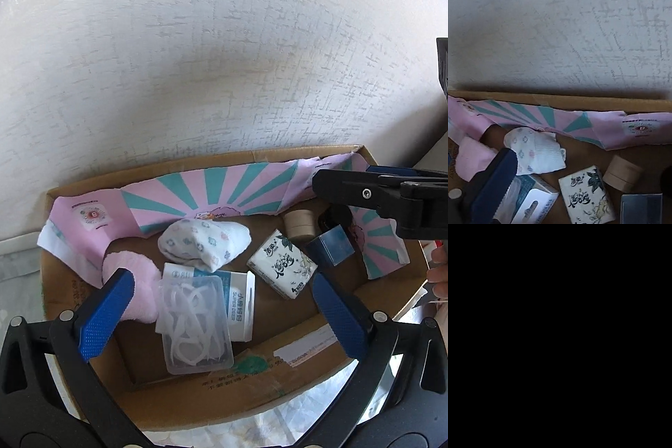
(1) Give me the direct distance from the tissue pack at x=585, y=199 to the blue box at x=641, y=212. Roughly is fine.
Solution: About 6cm.
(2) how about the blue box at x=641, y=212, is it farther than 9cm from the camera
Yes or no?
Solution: yes
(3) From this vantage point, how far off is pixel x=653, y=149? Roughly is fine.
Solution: I'd say 20cm.
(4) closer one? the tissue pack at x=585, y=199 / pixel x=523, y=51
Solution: Pixel x=523, y=51 is closer.
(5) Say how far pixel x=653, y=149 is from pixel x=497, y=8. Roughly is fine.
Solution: Best guess: 19cm.
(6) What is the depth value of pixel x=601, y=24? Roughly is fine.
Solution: About 9cm.
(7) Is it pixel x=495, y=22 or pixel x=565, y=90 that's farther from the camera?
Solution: That's pixel x=565, y=90.
